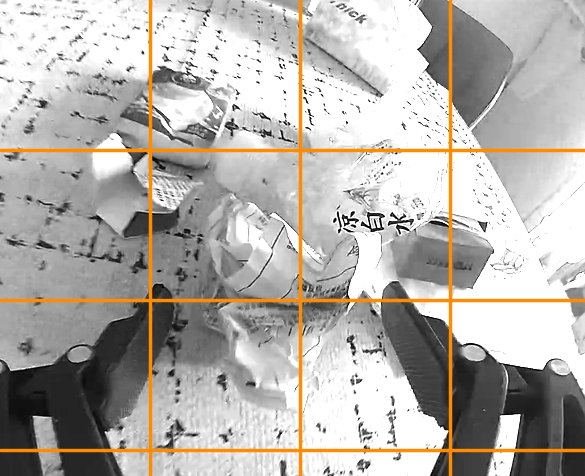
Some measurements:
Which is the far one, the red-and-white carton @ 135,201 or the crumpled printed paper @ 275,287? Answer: The red-and-white carton is the farther one.
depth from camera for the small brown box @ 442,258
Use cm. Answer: 14.7 centimetres or so.
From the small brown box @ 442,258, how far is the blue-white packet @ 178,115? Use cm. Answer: Best guess: 15.3 centimetres.
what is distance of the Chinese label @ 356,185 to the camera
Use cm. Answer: 13.6 centimetres from the camera.
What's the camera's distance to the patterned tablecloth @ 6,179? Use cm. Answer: 11.6 centimetres from the camera.
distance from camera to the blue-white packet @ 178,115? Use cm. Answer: Looks like 16.1 centimetres.
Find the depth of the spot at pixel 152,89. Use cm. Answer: Looks like 16.3 centimetres.
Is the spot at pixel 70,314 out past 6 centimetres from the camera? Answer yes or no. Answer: Yes.
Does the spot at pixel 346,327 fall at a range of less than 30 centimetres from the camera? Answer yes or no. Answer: Yes.
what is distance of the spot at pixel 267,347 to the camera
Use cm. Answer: I'd say 10.3 centimetres.
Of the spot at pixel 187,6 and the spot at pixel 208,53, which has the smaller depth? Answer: The spot at pixel 208,53.
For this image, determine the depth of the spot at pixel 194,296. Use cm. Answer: 13.7 centimetres.
